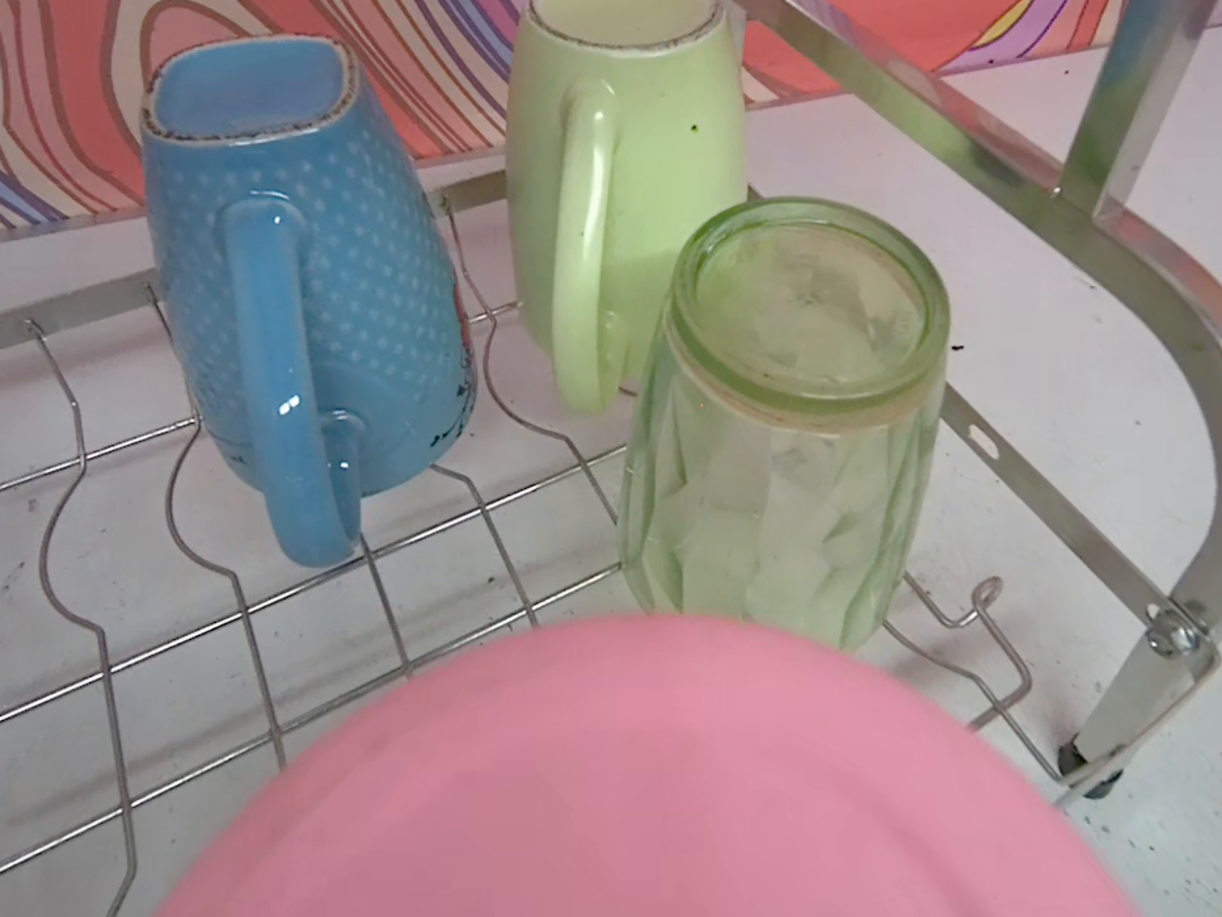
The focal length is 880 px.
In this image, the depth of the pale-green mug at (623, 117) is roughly 24.0cm.
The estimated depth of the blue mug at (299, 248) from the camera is 20.9cm.
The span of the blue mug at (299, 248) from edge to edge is 7.1cm.
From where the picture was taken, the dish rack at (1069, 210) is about 20.2cm away.
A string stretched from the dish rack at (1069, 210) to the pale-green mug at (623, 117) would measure 11.5cm.
